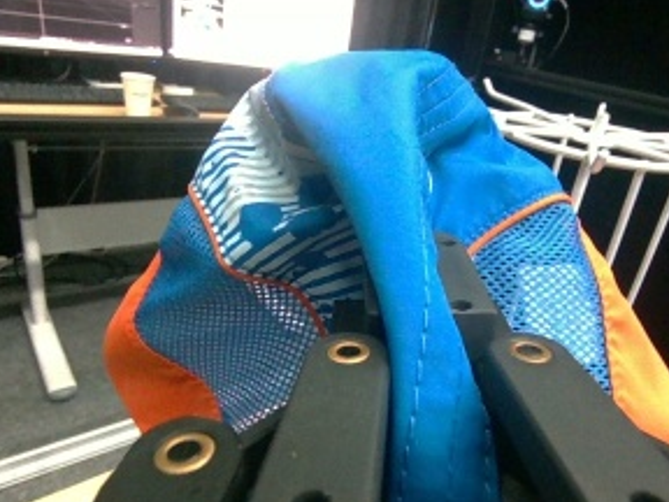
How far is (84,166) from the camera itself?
1.748 m

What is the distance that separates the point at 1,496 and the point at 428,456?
1359mm

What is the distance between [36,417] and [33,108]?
762 mm

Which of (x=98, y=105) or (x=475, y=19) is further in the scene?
(x=475, y=19)

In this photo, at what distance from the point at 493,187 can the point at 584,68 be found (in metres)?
1.408

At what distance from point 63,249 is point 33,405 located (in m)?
0.460

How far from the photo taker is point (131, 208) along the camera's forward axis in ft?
5.342

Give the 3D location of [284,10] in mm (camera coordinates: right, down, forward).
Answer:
(-140, -683, 1445)

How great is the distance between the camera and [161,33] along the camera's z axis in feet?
4.459

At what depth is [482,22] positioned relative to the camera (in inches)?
56.21

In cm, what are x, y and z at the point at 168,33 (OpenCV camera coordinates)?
(-43.2, -56.8, 134.4)

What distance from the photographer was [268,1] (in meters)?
1.417

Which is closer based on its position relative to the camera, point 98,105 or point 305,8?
point 98,105

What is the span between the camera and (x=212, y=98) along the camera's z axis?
138.4 centimetres

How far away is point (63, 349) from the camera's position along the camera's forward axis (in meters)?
1.549

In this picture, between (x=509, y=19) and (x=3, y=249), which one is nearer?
(x=509, y=19)

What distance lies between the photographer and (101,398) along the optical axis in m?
1.401

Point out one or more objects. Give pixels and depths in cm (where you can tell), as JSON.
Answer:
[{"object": "cup", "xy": [140, 89], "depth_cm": 114.3}, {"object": "cap", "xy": [358, 196]}]
